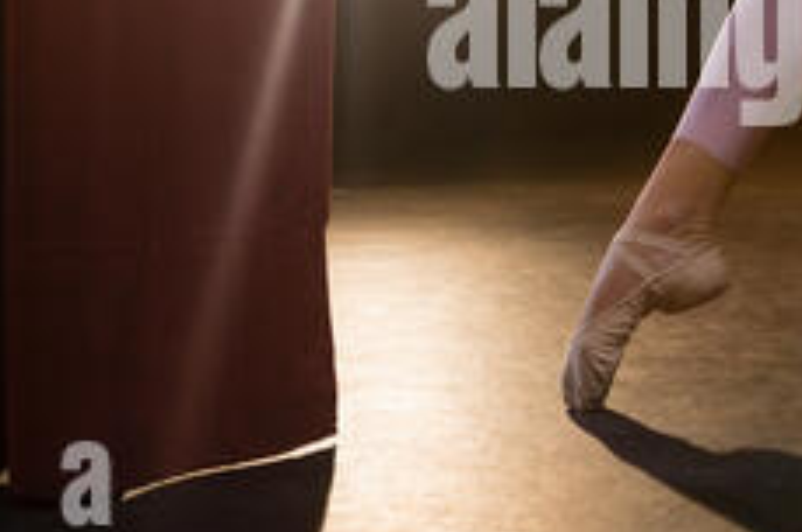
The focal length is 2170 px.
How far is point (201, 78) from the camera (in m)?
2.02
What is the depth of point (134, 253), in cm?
199.1
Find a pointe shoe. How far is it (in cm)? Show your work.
Position in the image: (635, 302)
Opposite edges: (562, 393), (698, 236)
Size in pixels = sqrt((698 - 562)^2 + (393 - 236)^2) = 208 px
True size: about 21.0 cm
Distance = focal length * true size / size in pixels = 2170 * 21.0 / 208 = 219.1 cm
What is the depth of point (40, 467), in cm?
193.9
